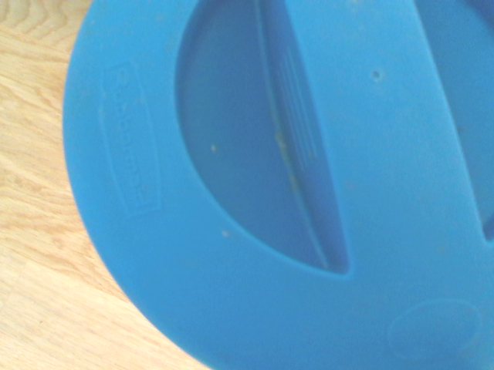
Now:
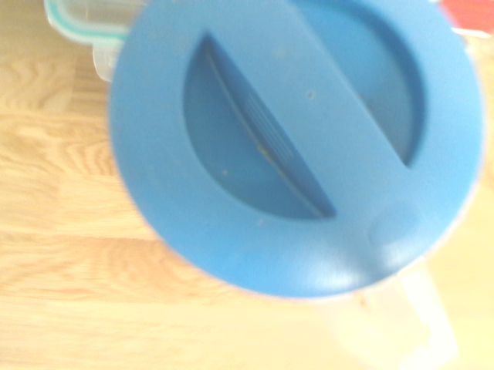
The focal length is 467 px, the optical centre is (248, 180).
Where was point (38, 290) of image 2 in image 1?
[26, 248]
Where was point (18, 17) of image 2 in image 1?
out of view
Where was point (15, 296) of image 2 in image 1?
[2, 245]
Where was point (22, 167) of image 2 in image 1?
[59, 115]
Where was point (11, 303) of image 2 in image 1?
out of view
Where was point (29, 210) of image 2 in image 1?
[49, 161]
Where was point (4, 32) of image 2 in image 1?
out of view
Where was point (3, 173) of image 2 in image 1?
[38, 115]
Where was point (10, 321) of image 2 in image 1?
out of view
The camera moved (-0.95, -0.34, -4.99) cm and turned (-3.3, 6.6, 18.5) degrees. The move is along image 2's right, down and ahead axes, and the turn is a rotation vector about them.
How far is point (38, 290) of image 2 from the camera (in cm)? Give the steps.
In image 1: (26, 248)
Lens distortion: small
Corrected for the turn = (26, 248) rotated by (3.3, -6.6, -18.5) degrees = (-9, 303)
Parallax in x = -9 - 38 = -47 px
Pixels from centre = -9 - 248 = -257 px
Depth = (focal length * move right - pixels from centre * move ahead) / parallax = (467 * (-0.95) - (-257) * (-4.99)) / (-47) = (-443.65 - 1282.43) / (-47) = -1726.08 / (-47) = 36.7 cm
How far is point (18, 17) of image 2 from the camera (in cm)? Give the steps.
In image 1: out of view, so can't triangulate
Depth ~ 40.2 cm
